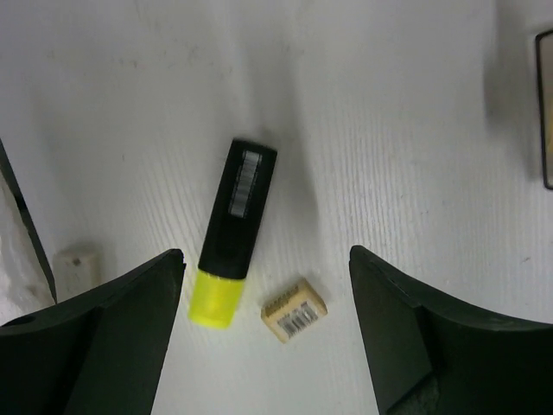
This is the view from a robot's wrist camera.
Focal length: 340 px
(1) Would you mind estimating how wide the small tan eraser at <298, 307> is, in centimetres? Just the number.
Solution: 2.3
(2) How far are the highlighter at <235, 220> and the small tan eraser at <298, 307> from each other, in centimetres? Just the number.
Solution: 6.2
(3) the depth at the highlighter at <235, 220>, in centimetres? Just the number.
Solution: 17.6
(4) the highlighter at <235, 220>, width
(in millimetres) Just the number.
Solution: 26
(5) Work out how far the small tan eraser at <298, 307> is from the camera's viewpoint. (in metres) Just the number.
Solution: 0.192
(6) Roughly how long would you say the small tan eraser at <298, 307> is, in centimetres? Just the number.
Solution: 3.3
